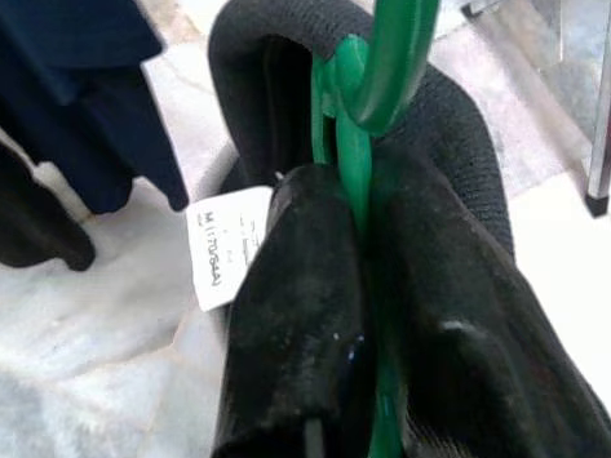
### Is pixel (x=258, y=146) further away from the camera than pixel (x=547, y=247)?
No

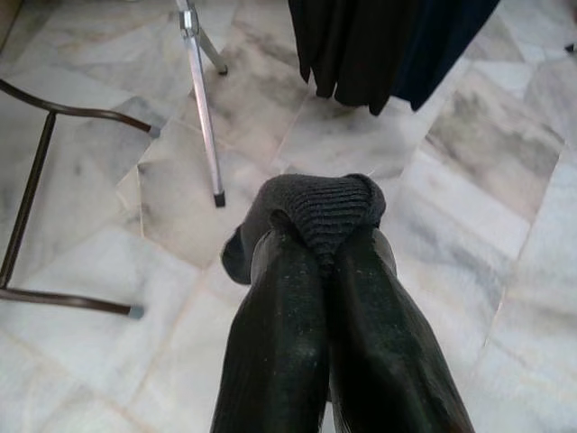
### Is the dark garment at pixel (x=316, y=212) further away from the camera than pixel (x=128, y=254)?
No

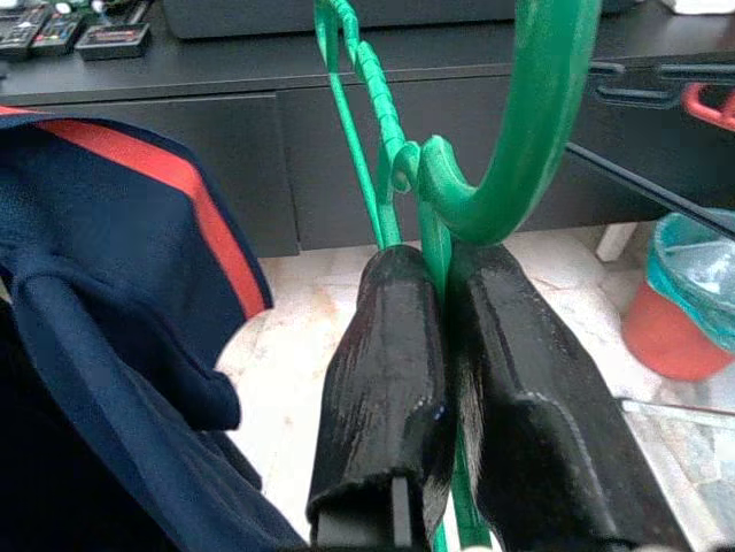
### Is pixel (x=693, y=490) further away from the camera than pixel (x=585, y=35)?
Yes

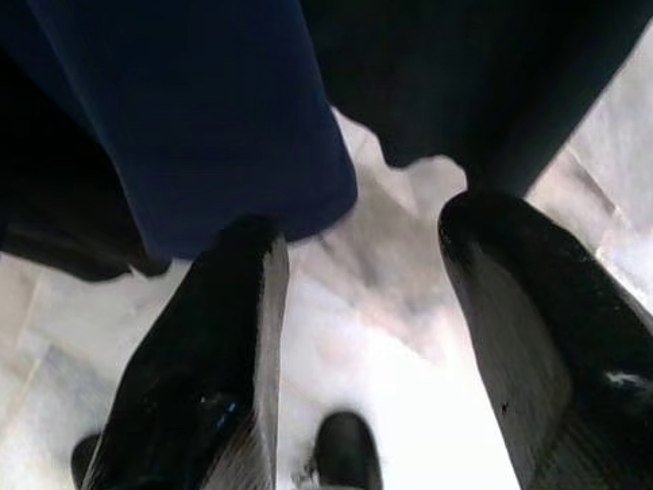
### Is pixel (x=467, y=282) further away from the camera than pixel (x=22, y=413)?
No

